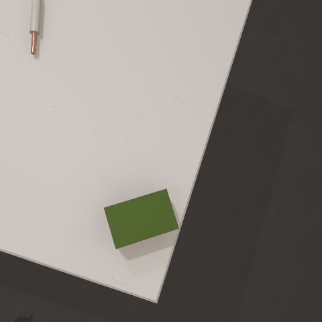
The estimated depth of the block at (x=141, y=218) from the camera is 9.1 inches.
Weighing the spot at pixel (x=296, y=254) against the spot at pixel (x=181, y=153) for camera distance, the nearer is the spot at pixel (x=181, y=153).
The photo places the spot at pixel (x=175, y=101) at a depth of 10.7 inches.
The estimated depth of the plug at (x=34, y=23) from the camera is 10.0 inches.
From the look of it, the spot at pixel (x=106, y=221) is 9.8 inches from the camera.
